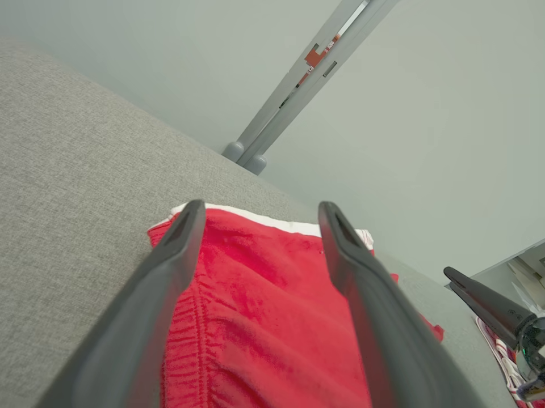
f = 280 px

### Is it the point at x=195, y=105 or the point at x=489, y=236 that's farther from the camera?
point at x=489, y=236

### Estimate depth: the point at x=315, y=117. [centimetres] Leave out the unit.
60.8

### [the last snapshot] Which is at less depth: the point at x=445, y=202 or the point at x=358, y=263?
point at x=358, y=263

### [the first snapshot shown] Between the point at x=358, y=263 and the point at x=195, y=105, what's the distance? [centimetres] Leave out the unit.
57.4

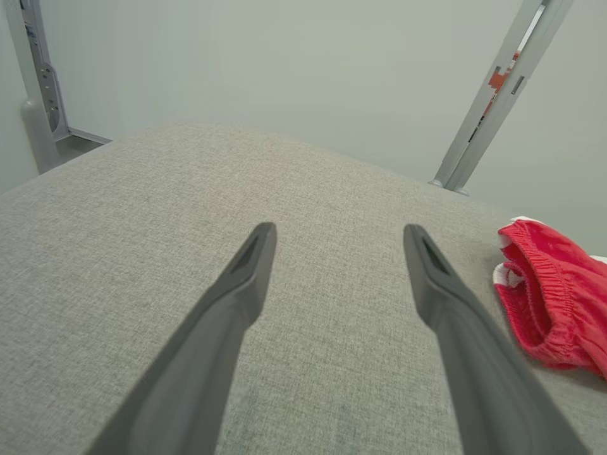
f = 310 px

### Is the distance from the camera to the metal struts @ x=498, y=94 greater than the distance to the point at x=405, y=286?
yes

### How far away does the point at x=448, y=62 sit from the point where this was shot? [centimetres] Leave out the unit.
55.8

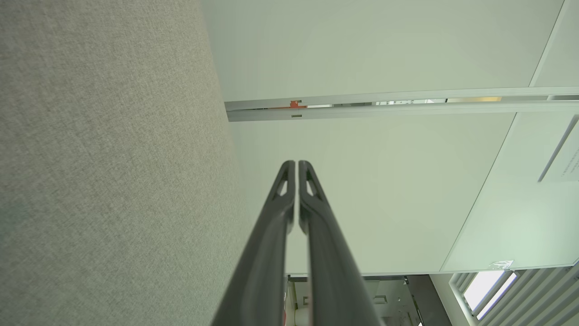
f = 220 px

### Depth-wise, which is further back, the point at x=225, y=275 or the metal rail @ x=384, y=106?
metal rail @ x=384, y=106

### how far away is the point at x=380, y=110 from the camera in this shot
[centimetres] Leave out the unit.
73.2

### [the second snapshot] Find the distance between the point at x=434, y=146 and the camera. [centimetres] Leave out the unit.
65.7

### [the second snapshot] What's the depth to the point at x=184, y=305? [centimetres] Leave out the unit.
19.2

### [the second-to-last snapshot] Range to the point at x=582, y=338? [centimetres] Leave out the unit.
18.3

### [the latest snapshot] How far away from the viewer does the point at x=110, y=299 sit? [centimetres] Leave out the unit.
15.6

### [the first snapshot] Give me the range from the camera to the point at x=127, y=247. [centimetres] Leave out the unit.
16.9

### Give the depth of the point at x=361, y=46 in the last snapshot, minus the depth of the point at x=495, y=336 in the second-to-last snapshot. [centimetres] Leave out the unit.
56.6

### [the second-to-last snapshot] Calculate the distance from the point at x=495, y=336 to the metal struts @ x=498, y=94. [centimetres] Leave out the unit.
67.4

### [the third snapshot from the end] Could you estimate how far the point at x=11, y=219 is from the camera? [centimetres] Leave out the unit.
13.6

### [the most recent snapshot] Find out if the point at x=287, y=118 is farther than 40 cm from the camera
yes

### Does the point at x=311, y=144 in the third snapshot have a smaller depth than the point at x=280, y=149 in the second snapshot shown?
no

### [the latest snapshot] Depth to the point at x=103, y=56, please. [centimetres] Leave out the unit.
15.6

